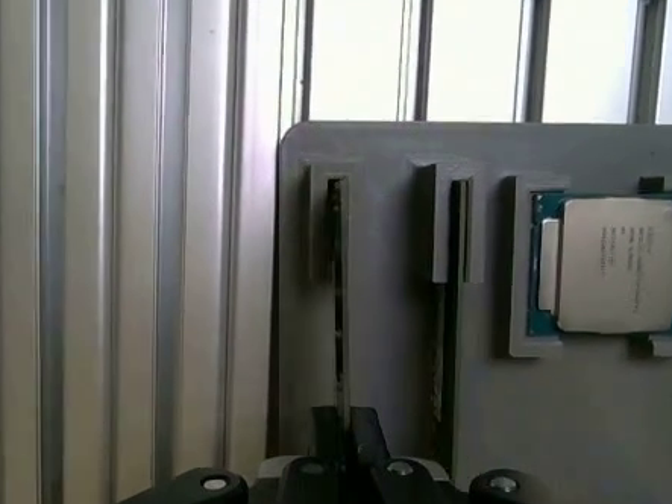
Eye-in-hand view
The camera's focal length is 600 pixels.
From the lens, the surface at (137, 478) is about 8 inches away.
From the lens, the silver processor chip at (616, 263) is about 8 inches away.
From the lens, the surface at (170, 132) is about 8 inches away.
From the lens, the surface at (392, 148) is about 8 inches away.
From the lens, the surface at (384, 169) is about 8 inches away.
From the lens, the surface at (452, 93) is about 8 inches away.
